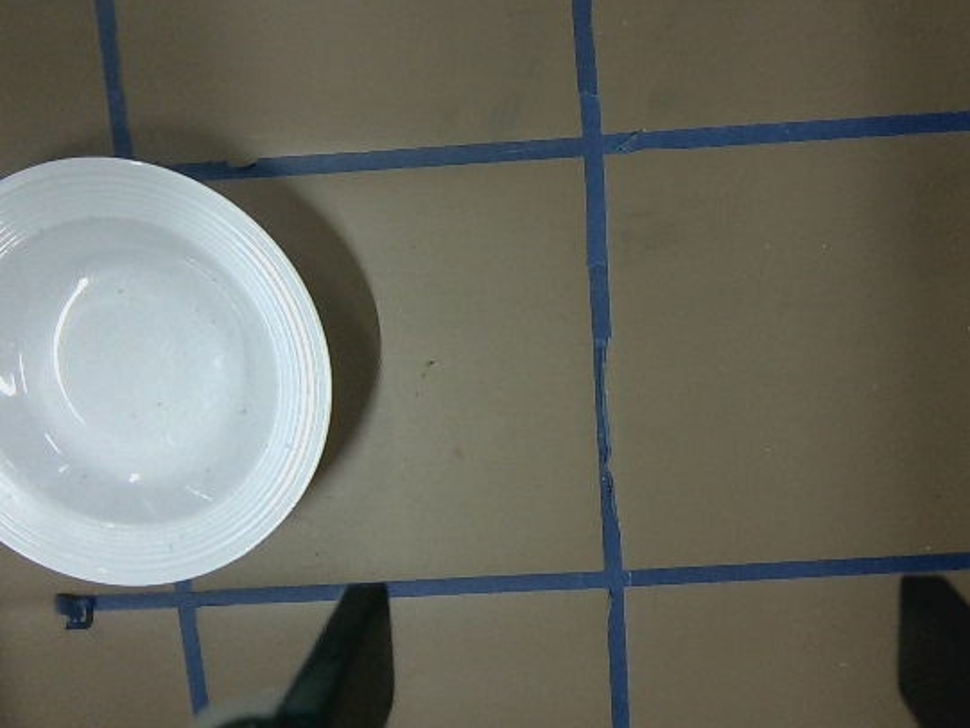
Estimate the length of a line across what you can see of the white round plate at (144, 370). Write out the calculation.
Actual span ≈ 21.8 cm
Opposite edges: (165, 169), (165, 583)
Apparent span = 583 - 169 = 414 px
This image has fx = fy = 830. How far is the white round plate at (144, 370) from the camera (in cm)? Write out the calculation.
Depth = focal length * actual span / apparent span = 830 * 21.8 / 414 = 43.7 cm
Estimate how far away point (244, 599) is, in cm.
47.6
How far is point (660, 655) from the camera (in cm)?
47.5
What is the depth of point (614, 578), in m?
0.47
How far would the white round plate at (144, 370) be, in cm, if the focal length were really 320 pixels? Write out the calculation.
Depth = focal length * actual span / apparent span = 320 * 21.8 / 414 = 16.9 cm
